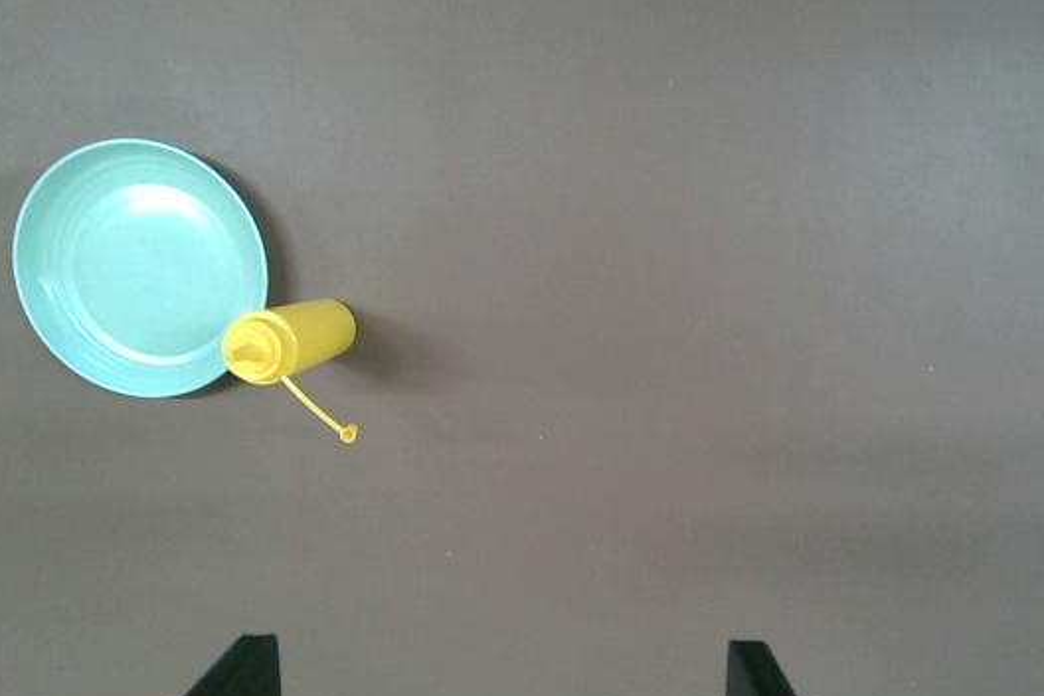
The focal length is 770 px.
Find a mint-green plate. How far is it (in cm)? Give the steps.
Location: (135, 256)
Opposite edges: (74, 369), (200, 161)
Apparent size = √((200 - 74)² + (369 - 161)²) = 243 px
Real size ≈ 19.8 cm
Depth = focal length × real size / apparent size = 770 × 19.8 / 243 = 62.7 cm
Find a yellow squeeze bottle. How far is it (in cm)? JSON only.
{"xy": [271, 345], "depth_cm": 47.0}
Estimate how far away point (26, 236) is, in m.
0.59
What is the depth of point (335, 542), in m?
0.65
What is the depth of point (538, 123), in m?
0.59
